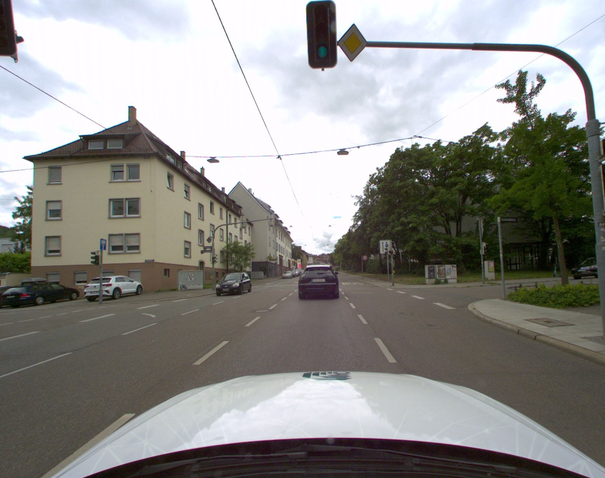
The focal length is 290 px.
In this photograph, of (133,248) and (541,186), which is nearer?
(541,186)

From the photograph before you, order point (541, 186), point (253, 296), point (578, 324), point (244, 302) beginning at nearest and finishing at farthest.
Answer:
point (578, 324) < point (541, 186) < point (244, 302) < point (253, 296)

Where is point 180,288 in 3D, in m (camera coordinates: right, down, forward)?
(-9.87, 4.10, 24.39)

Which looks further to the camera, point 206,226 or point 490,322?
point 206,226

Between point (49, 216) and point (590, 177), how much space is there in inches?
1299

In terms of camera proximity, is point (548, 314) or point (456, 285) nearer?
point (548, 314)

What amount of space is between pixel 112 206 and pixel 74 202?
278 cm

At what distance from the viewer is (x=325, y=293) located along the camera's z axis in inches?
519

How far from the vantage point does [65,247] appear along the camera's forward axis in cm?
2489

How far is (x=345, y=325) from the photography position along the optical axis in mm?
7141

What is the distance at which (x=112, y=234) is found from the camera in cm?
2473

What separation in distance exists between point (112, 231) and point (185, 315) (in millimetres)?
18406

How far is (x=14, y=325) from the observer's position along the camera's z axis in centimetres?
1043

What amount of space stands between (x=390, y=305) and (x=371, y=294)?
4.96 m

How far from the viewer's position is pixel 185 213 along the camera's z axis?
30289 millimetres

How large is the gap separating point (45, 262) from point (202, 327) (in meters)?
24.7

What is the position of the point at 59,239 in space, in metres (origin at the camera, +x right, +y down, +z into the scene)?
(-19.50, 0.11, 25.04)

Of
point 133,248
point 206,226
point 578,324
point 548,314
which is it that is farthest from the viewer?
point 206,226

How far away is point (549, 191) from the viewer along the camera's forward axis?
9822mm

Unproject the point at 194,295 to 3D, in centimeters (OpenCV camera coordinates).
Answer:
(-710, 378, 1980)

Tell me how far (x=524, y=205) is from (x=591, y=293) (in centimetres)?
406

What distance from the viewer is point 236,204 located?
5676 cm

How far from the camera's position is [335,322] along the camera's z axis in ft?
24.8
